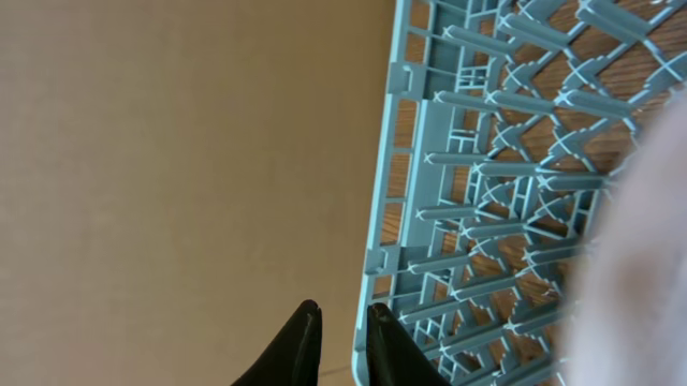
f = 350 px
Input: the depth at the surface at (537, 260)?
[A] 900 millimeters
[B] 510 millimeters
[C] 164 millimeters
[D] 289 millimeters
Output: [D]
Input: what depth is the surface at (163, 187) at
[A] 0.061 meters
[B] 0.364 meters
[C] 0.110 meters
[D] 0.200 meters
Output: [B]
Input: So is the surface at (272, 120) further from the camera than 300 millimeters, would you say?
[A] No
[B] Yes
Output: [B]
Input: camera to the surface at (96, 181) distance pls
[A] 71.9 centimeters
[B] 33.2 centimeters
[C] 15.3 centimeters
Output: [B]
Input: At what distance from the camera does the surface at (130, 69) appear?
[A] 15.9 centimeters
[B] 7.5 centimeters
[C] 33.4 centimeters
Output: [C]
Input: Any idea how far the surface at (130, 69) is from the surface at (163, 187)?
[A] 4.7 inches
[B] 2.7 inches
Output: [A]
